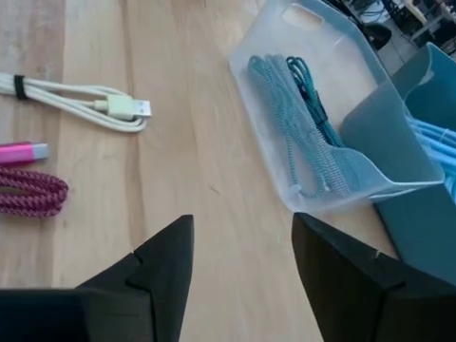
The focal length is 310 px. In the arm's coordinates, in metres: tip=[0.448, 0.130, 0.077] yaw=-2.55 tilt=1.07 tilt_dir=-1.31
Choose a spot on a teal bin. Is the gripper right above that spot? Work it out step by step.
Teal bin: pixel (437, 246)
Going straight down, the gripper lands at: (155, 279)
Error right in the picture ≈ 0.260 m
Error up in the picture ≈ 0.060 m
Picture right, in the arm's axes = (cos(yaw), sin(yaw)) = (cos(-2.55), sin(-2.55)) = (-0.830, -0.558)
Picture up, in the arm's axes = (-sin(yaw), cos(yaw)) = (0.558, -0.830)
Move = error right × picture right + error up × picture up = 0.260 × (-0.830, -0.558) + 0.060 × (0.558, -0.830) = (-0.182, -0.195) m
Goal = tip + move = (0.448, 0.130) + (-0.182, -0.195) = (0.266, -0.065) m
Length of the move = √((-0.182)² + (-0.195)²) = 0.267 m
Lined up (within 0.02 m)? 0.267 ≥ 0.02, so no
